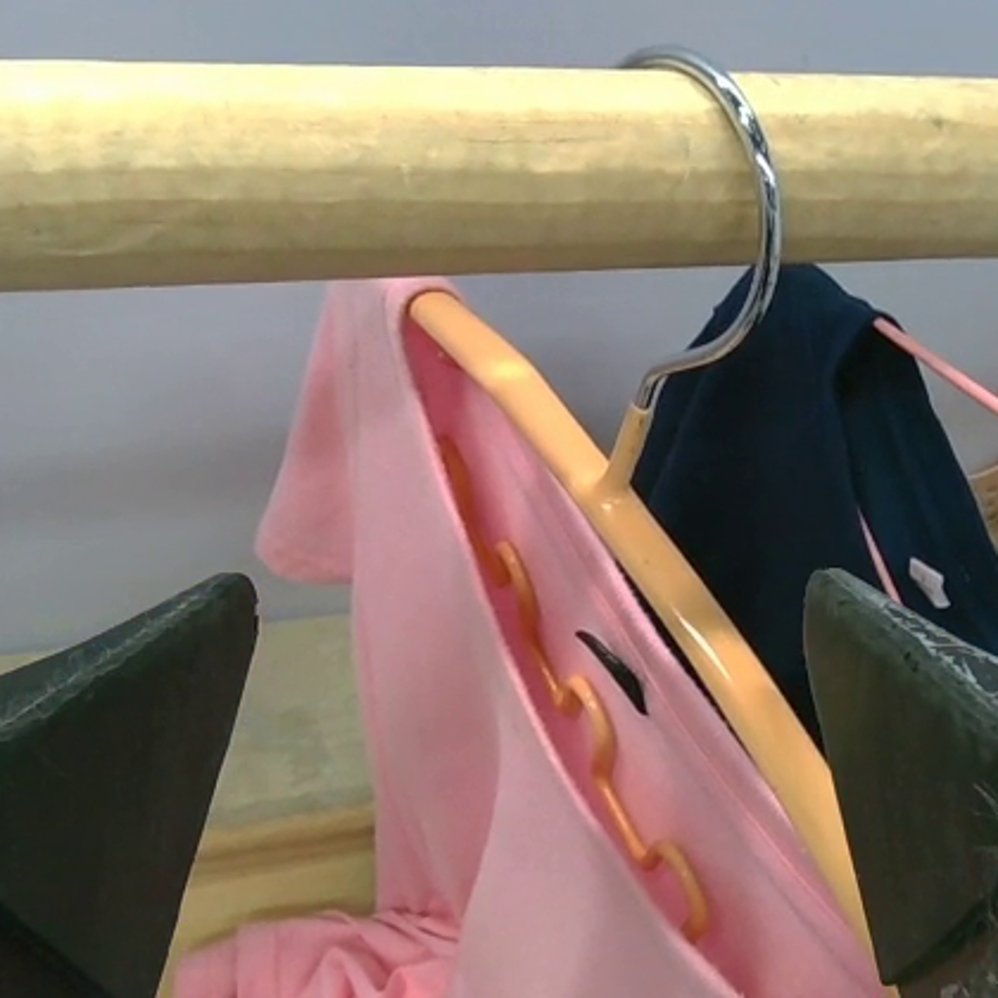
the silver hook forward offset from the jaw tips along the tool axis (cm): 4
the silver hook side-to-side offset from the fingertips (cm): 2 right
